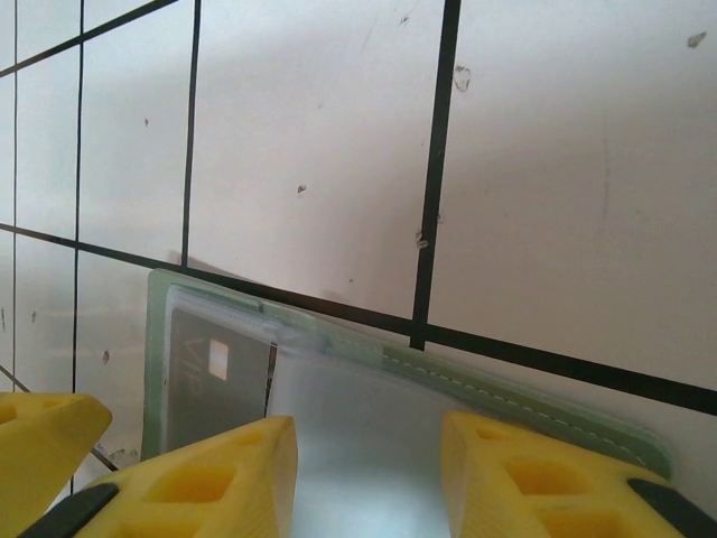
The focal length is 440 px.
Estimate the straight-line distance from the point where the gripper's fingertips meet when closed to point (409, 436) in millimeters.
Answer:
13

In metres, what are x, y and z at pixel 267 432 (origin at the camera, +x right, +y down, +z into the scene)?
(-0.017, 0.029, 0.080)

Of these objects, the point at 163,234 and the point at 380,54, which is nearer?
the point at 380,54

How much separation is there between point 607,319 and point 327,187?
0.07 m

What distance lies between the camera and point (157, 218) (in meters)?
0.17

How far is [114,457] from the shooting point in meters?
0.20

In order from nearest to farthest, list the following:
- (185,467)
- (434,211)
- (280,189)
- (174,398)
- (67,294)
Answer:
(185,467)
(434,211)
(280,189)
(174,398)
(67,294)

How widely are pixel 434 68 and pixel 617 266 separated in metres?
0.06

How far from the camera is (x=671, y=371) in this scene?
7.3 cm

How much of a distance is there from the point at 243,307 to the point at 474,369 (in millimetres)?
73

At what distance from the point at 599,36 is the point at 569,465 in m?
0.07

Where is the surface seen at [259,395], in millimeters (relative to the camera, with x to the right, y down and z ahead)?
(-29, 35, 129)

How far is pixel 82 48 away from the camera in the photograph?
21.2 centimetres

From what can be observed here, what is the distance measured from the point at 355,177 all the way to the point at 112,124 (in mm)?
142

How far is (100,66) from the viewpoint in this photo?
0.20m

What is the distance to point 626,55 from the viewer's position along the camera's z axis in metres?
0.08

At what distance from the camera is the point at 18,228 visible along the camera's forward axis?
11.01 inches

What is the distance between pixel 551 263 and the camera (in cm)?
8.4

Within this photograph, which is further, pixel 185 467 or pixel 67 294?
pixel 67 294

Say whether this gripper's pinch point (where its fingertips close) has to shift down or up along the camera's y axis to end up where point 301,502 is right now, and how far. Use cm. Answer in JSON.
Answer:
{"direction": "down", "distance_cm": 2.7}

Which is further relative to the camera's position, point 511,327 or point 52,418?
point 52,418

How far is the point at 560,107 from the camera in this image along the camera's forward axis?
0.271 feet

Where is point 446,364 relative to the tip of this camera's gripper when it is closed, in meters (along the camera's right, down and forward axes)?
(0.018, -0.014, 0.005)

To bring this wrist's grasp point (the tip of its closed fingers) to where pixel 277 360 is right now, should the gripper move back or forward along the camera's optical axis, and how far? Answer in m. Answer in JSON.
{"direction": "forward", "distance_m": 0.031}

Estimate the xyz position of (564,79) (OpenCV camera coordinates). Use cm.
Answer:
(3.8, -3.6, 8.2)

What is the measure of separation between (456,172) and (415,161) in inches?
0.43

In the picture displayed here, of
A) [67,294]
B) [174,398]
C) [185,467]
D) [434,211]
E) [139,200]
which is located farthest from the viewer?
[67,294]
